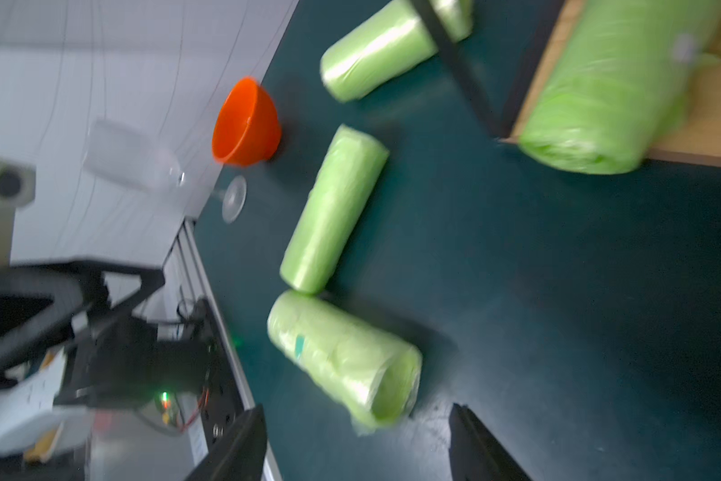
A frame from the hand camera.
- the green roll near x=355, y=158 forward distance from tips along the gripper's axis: 198 millimetres
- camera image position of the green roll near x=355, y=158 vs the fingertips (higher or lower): Higher
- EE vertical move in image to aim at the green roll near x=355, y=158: Up
